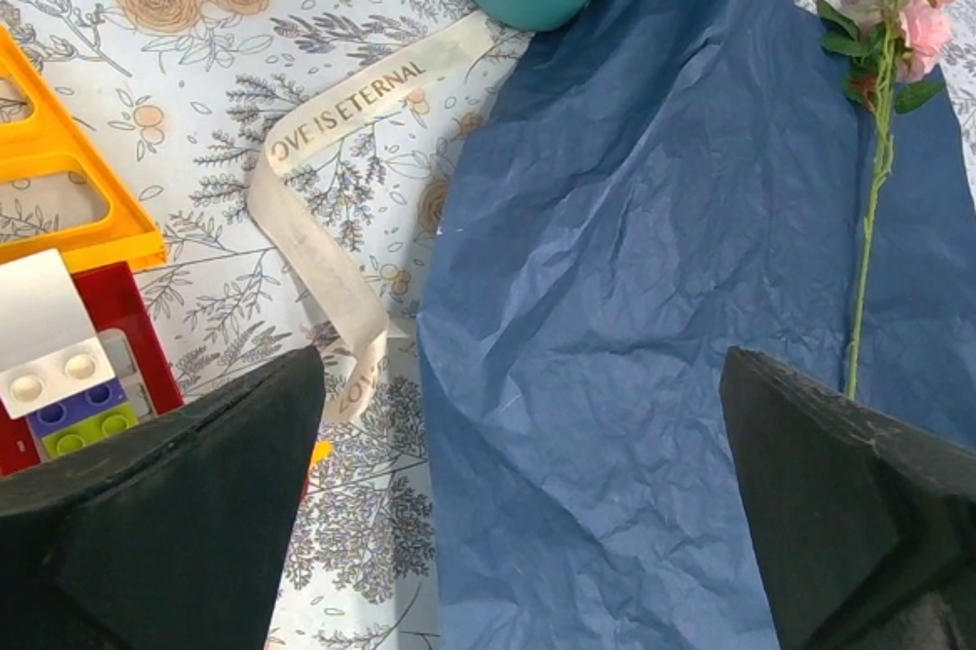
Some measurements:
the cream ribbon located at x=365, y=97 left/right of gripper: left
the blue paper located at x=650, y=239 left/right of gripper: right
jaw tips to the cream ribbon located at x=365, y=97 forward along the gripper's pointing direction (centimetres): 25
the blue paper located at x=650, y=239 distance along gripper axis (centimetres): 22
